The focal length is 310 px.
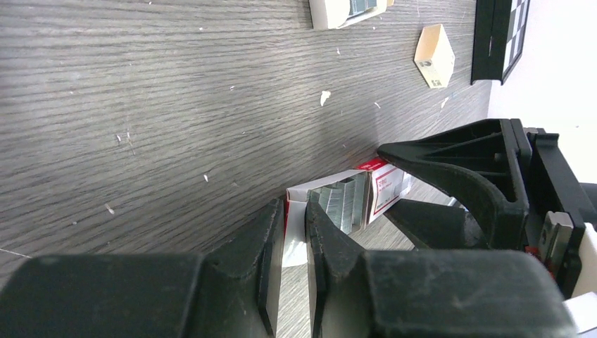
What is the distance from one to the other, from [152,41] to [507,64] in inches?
18.01

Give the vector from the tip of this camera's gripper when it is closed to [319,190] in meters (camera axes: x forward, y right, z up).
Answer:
(0.013, 0.014, 0.007)

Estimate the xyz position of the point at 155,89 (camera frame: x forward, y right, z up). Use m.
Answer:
(0.098, -0.046, 0.026)

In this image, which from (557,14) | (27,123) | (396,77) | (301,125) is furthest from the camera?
(557,14)

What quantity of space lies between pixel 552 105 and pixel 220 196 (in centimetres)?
63.4

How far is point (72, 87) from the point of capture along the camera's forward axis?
8.1 cm

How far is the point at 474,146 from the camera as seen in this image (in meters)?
0.178

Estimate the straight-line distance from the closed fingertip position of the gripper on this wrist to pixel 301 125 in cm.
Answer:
4.2

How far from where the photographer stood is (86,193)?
88 mm

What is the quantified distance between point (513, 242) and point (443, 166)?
2.13 inches

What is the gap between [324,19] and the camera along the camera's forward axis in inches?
5.52

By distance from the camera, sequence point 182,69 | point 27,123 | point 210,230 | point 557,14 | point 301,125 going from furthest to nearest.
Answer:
point 557,14 > point 301,125 > point 210,230 > point 182,69 > point 27,123

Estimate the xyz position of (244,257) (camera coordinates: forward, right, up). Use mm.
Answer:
(78, -14, -22)

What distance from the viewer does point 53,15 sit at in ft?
0.248

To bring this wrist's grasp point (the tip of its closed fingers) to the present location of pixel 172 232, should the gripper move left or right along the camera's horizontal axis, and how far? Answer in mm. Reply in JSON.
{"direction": "left", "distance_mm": 44}

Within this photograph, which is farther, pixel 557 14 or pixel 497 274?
pixel 557 14

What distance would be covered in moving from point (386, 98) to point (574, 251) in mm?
145

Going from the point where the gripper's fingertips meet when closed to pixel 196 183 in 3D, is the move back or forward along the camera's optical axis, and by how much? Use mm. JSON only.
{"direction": "back", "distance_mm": 34}

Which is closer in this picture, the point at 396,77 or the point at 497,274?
the point at 497,274

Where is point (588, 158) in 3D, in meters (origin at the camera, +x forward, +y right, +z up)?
(0.522, 0.503, 0.021)

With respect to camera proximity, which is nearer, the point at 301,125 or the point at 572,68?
the point at 301,125

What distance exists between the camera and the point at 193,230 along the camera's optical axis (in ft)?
0.386

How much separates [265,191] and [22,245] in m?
0.088

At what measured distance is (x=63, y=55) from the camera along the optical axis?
0.078 metres

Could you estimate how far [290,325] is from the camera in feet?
0.592

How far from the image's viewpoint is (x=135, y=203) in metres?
0.099
